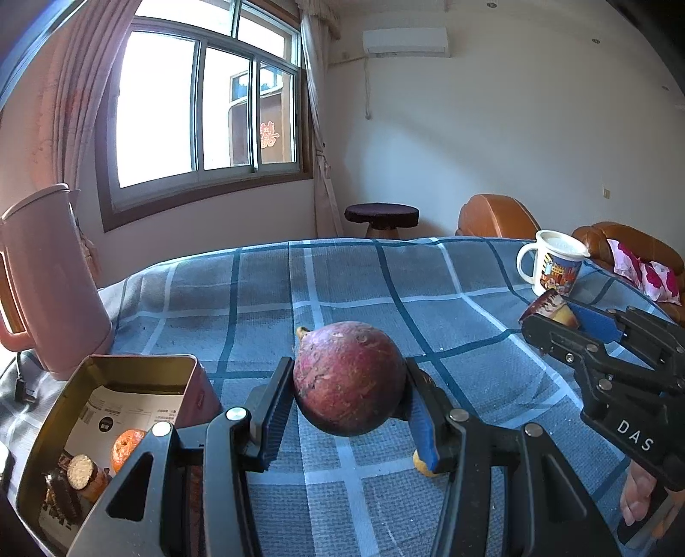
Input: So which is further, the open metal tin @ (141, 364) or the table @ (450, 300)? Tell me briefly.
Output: The table is further.
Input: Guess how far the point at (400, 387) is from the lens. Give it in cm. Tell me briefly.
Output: Somewhere near 9cm.
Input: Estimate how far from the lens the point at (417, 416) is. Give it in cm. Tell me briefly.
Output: It's 8cm away.
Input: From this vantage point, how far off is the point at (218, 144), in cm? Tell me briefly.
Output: 129cm.
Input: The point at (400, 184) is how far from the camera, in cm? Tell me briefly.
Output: Approximately 233cm.
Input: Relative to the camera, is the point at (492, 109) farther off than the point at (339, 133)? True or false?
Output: false
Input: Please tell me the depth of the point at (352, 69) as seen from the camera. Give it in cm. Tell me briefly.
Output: Estimated at 186cm.
